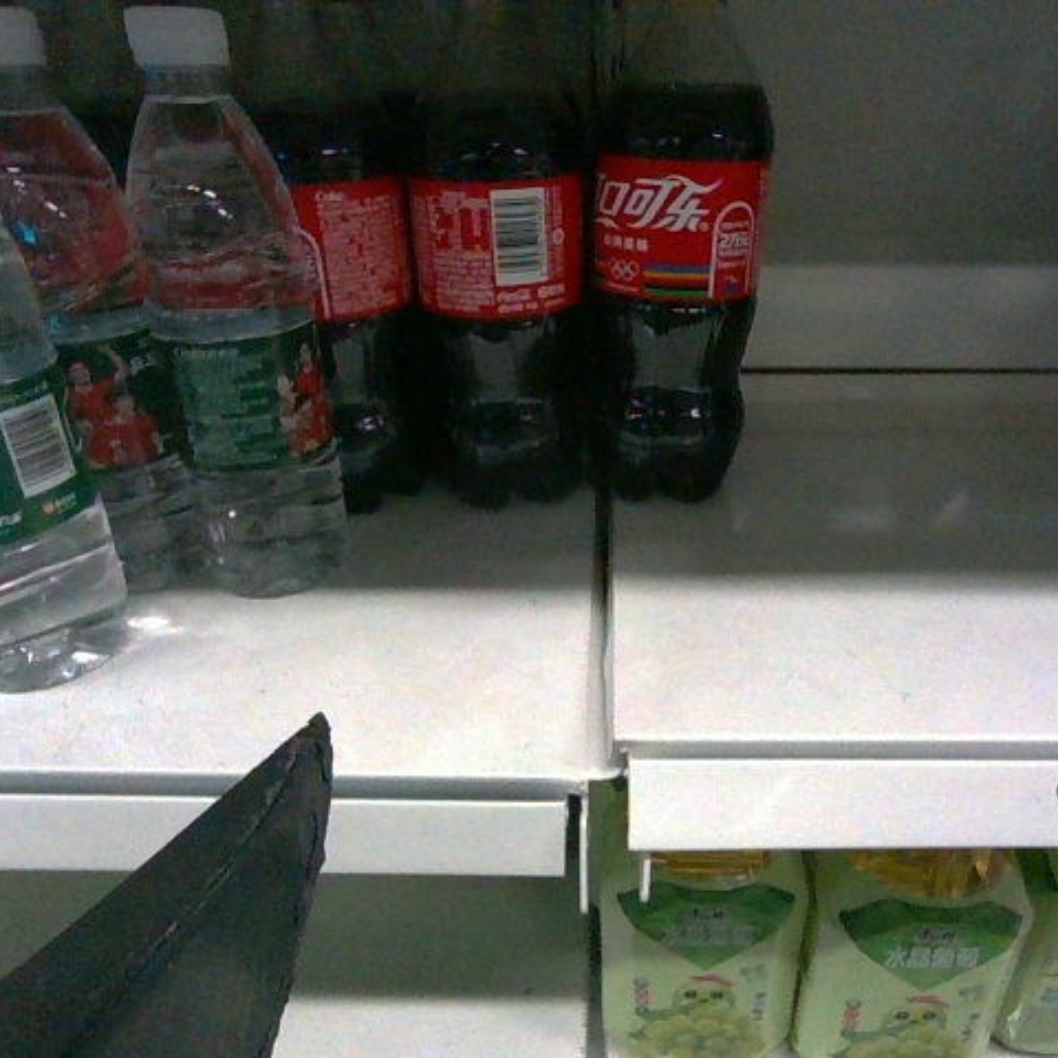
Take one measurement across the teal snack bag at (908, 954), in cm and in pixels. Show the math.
Physical size ≈ 9.4 cm
Edges: (807, 954), (1017, 954)
Size in the image = 1017 - 807 = 210 px
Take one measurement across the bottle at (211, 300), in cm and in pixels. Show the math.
Physical size ≈ 5.8 cm
Edges: (154, 311), (310, 282)
Size in the image = sqrt((310 - 154)^2 + (311 - 282)^2) = 159 px
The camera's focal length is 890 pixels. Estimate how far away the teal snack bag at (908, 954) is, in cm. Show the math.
Distance from the camera = focal length * physical size / size in the image = 890 * 9.4 / 210 = 39.8 cm
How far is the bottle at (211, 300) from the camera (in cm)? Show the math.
Distance from the camera = focal length * physical size / size in the image = 890 * 5.8 / 159 = 32.5 cm
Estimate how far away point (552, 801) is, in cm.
30.0
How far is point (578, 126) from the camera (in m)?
0.38
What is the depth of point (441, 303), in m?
0.40
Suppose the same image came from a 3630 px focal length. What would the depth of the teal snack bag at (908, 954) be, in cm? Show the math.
Distance from the camera = focal length * physical size / size in the image = 3630 * 9.4 / 210 = 162.5 cm
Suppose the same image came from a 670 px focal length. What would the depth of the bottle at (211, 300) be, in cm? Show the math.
Distance from the camera = focal length * physical size / size in the image = 670 * 5.8 / 159 = 24.4 cm
